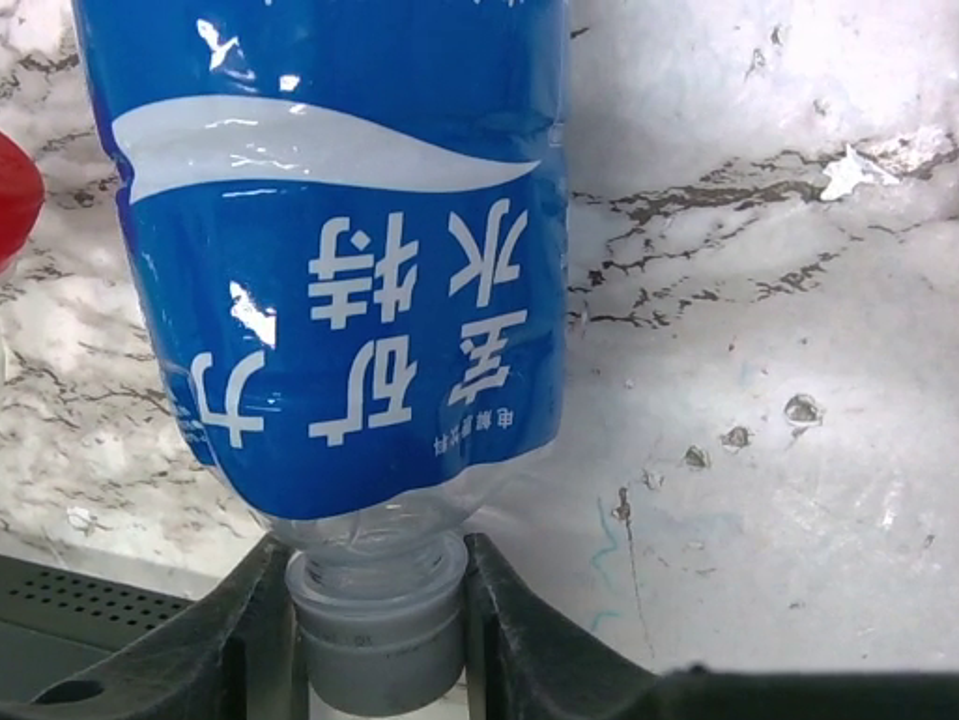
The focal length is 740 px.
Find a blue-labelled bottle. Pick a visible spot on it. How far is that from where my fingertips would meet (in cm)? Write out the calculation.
Where the fingertips would meet: at (388, 550), depth ≈ 14.9 cm
Blue-labelled bottle: at (343, 167), depth ≈ 8.1 cm
Ahead = object depth - fingertip depth = 8.1 - 14.9 = -6.8 cm
Right of the fingertips ≈ -0.2 cm
Down from the fingertips ≈ -5.1 cm
Distance = sqrt(ahead^2 + right^2 + down^2) = sqrt((-6.8)^2 + (-0.2)^2 + (-5.1)^2) = 8.5 cm
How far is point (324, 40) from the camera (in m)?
0.076
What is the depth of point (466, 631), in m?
0.130
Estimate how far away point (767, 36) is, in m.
0.110
